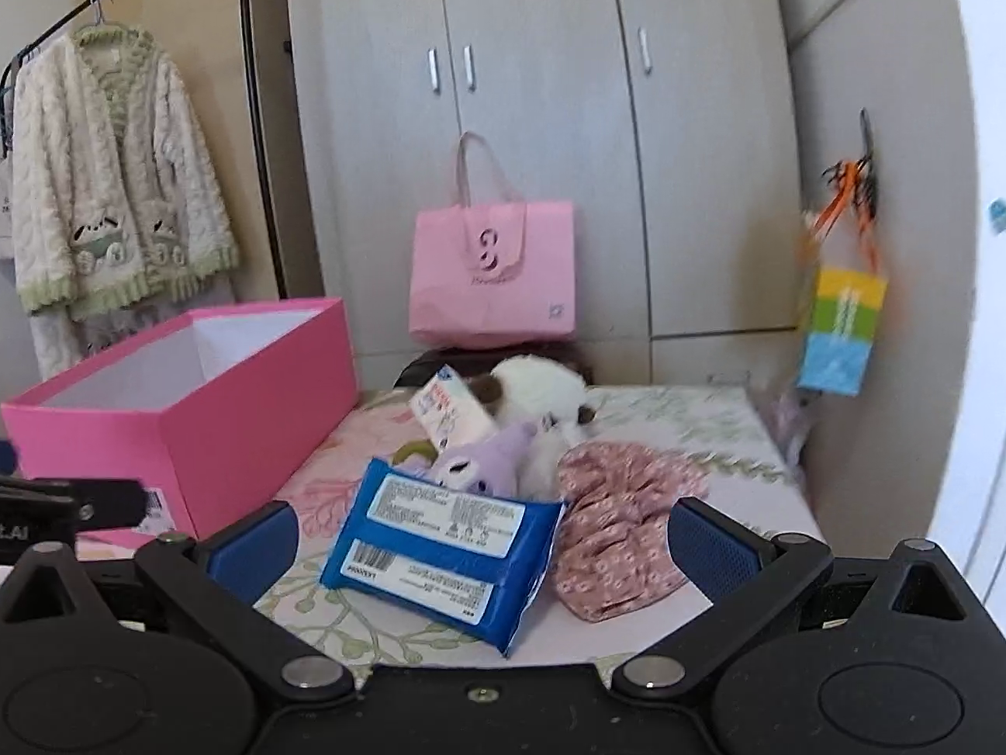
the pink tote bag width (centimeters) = 30.6
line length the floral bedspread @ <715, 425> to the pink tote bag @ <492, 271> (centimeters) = 65.9
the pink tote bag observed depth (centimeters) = 104.9
